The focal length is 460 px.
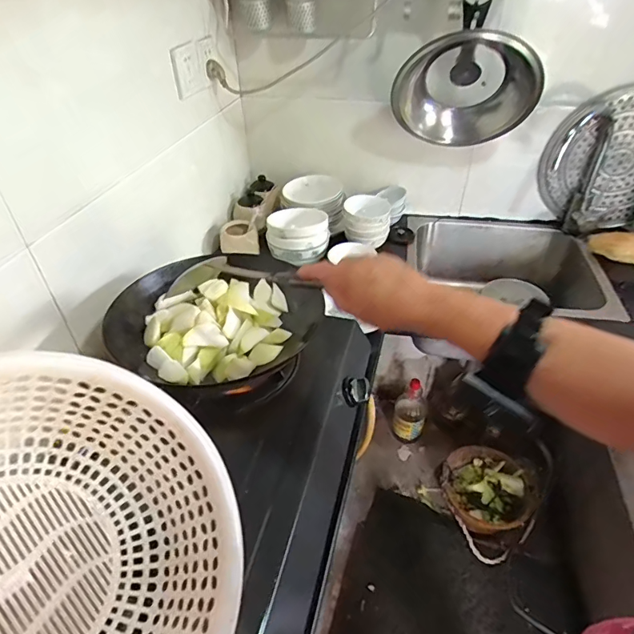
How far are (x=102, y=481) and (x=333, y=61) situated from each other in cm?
102.9

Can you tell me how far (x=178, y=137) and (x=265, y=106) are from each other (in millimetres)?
247

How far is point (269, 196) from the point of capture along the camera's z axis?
4.326 feet

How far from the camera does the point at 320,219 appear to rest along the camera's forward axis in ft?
3.552

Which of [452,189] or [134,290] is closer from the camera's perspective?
[134,290]

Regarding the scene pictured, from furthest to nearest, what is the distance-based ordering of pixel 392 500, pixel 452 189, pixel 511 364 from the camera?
pixel 392 500 → pixel 452 189 → pixel 511 364

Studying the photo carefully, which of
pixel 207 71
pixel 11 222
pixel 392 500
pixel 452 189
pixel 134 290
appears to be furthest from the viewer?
pixel 392 500

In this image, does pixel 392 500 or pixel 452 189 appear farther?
pixel 392 500

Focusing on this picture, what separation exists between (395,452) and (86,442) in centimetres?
146.6

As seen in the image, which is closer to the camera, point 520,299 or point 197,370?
point 197,370

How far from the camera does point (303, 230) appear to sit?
1041mm

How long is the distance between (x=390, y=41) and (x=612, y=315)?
798mm

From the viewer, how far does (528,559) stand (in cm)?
137.8

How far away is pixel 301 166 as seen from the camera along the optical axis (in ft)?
4.227

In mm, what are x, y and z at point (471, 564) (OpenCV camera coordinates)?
(454, 725, 1336)

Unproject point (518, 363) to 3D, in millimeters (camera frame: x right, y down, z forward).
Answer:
(161, 37, 366)

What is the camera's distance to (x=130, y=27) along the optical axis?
983 millimetres

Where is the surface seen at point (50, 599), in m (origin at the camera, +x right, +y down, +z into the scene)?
(-0.187, 0.198, 0.320)

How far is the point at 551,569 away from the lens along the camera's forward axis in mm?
1375

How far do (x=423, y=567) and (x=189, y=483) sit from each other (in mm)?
1224

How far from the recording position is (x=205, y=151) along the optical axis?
1144 mm

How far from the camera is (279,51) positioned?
108.0 cm

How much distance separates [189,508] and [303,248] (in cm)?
77.1
